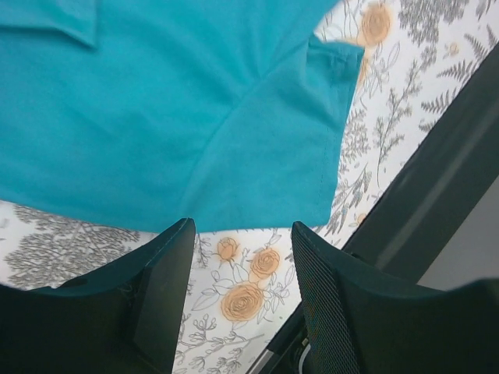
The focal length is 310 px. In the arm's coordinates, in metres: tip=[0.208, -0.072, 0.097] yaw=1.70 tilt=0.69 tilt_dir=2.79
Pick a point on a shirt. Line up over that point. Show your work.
Shirt: pixel (179, 109)
Where the gripper would land: (202, 185)
Offset right in the image: about -0.013 m
Offset up in the image: about 0.054 m
Image right, in the arm's axes = (cos(yaw), sin(yaw)) = (cos(1.70), sin(1.70)) = (-0.129, 0.992)
Image up, in the arm's axes = (-sin(yaw), cos(yaw)) = (-0.992, -0.129)
Move = offset right * image right + offset up * image up = -0.013 * (-0.129, 0.992) + 0.054 * (-0.992, -0.129) = (-0.052, -0.020) m
Goal = tip + move = (0.208, -0.072) + (-0.052, -0.020) = (0.156, -0.092) m
Length of the move = sqrt((-0.052)^2 + (-0.020)^2) = 0.056 m
Lined up before the move (within 0.02 m)? 0.056 >= 0.02, so no
